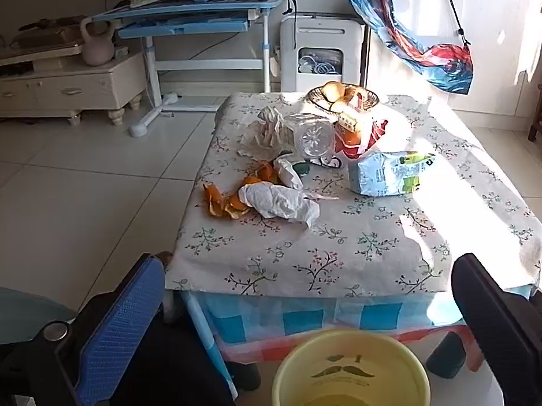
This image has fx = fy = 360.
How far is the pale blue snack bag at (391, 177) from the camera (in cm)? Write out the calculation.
Physical size ≈ 6.2 cm
Edges: (391, 152), (391, 196)
Size in the image = 196 − 152 = 44 px
Depth = focal length × physical size ÷ size in the image = 360 × 6.2 ÷ 44 = 50.7 cm
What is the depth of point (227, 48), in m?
1.700
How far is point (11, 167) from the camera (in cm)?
126.9
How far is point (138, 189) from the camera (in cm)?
119.6
